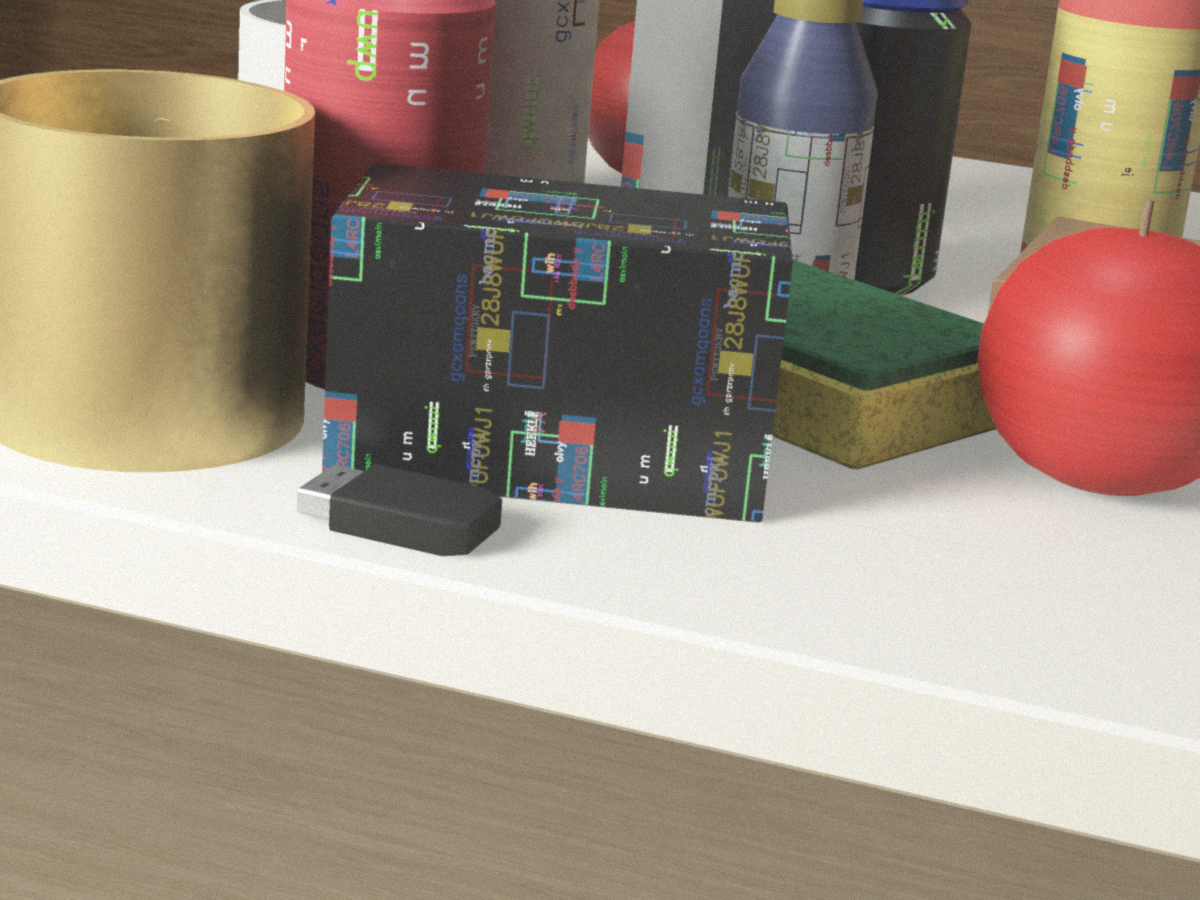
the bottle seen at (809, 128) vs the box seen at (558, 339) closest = the box
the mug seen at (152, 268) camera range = 55.0 centimetres
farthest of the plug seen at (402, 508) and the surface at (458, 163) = the surface at (458, 163)
